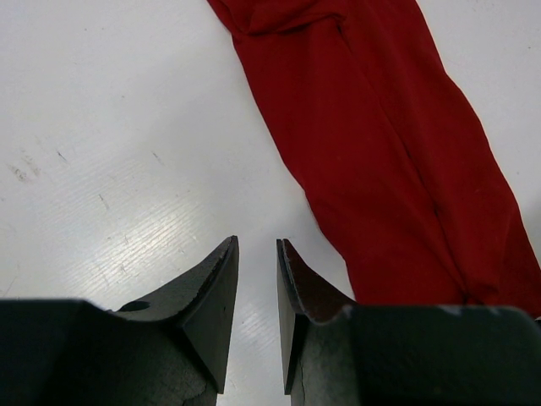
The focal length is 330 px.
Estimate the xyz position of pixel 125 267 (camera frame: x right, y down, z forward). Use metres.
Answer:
(-0.133, 0.058, 0.305)

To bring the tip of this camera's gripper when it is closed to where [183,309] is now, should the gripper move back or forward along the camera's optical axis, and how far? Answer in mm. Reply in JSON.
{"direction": "back", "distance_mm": 81}

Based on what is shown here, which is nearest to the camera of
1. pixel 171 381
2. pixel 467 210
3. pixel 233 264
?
pixel 171 381

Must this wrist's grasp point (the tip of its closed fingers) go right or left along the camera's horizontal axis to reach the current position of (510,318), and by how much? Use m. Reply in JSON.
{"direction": "right", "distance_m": 0.030}

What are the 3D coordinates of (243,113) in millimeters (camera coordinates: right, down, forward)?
(-26, -93, 337)

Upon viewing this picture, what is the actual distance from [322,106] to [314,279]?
271mm

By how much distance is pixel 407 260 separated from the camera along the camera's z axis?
34.3cm

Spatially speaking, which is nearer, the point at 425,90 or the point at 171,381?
the point at 171,381

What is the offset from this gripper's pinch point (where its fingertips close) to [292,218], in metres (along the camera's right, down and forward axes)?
(0.029, -0.004, 0.184)

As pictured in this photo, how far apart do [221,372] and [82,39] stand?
0.35 metres

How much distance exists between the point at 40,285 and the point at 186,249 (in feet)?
0.43

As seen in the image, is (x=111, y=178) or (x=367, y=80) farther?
(x=367, y=80)

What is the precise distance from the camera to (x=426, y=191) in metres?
0.35

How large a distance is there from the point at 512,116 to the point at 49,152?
50.3 centimetres

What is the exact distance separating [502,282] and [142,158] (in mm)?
398

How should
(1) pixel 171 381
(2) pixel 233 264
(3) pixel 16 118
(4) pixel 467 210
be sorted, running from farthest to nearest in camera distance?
(4) pixel 467 210 → (3) pixel 16 118 → (2) pixel 233 264 → (1) pixel 171 381

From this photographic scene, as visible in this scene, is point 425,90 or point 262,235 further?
point 425,90

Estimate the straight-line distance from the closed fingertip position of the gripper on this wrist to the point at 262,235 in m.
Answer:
0.18

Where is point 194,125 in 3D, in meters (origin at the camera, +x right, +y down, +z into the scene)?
(-0.074, -0.079, 0.328)

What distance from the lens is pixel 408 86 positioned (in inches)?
13.66

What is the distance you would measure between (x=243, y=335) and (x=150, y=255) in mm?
117

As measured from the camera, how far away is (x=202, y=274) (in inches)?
3.83

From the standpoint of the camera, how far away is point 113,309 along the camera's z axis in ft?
0.98

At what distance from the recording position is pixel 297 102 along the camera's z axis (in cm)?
33.2

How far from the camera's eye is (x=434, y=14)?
385 mm

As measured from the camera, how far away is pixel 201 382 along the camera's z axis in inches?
2.82

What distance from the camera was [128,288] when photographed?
304mm
